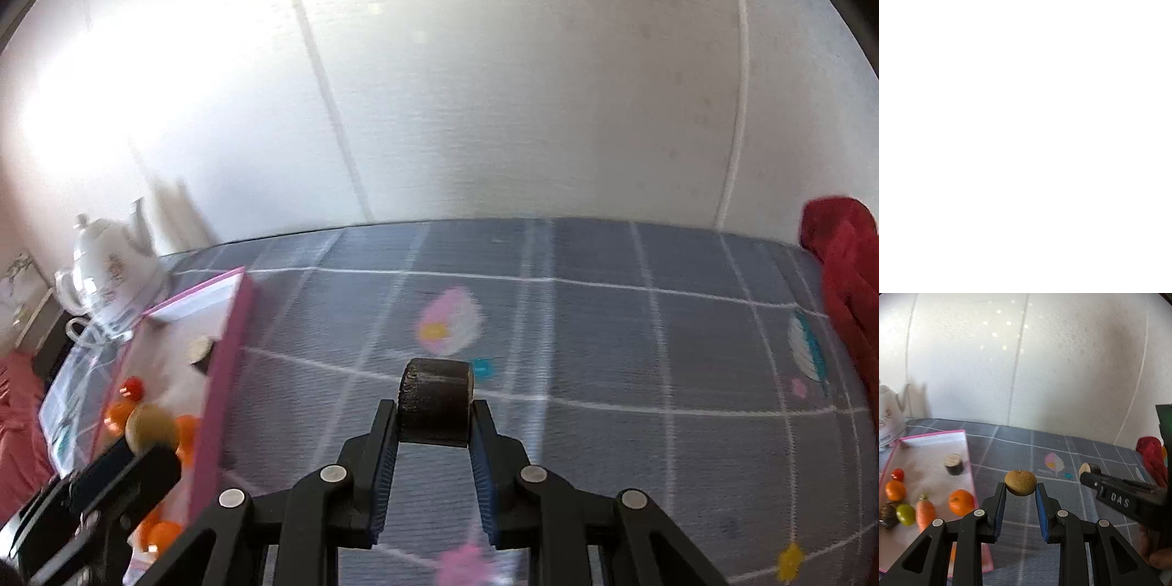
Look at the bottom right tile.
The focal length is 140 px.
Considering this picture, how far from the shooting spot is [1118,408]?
0.384m

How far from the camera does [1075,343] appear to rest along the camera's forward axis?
0.954 ft

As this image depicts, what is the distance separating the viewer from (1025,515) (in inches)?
7.82

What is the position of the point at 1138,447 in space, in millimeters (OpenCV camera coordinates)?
(493, 24, 456)

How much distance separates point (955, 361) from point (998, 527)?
0.423 m

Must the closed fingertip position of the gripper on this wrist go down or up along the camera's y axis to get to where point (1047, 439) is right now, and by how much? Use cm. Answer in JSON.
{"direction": "up", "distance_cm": 4.4}

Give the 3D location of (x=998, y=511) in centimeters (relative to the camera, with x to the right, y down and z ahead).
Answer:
(-1.7, 4.6, 7.9)

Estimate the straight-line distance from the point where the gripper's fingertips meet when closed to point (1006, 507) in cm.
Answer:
10.6

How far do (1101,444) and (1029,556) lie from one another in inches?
16.66

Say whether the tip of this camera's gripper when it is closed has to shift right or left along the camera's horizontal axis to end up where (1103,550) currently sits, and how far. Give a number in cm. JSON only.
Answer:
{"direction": "right", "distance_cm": 4.5}

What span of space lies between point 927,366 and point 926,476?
34.9 centimetres

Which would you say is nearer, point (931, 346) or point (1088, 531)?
point (1088, 531)

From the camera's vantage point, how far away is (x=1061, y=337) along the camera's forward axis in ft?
0.936

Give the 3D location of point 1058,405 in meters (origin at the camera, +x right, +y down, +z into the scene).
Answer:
(0.099, -0.100, 0.397)

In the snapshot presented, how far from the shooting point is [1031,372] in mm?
346

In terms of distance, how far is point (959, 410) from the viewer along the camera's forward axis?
0.405 metres

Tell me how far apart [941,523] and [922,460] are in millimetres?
261

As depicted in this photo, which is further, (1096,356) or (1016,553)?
(1096,356)

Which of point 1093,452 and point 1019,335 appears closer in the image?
point 1019,335

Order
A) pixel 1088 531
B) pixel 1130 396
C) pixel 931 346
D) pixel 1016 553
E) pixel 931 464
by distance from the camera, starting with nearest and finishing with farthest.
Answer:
pixel 1088 531, pixel 1016 553, pixel 931 464, pixel 931 346, pixel 1130 396

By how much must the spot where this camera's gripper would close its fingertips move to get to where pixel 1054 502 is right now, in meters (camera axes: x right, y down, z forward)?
(0.026, 0.000, -0.037)

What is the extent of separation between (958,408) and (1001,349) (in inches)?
8.94

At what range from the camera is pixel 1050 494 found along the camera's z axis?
24.2 centimetres

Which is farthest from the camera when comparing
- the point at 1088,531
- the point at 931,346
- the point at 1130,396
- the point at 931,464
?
the point at 1130,396

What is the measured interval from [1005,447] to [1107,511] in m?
0.276

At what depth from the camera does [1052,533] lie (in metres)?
0.063

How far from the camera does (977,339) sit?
29.0 cm
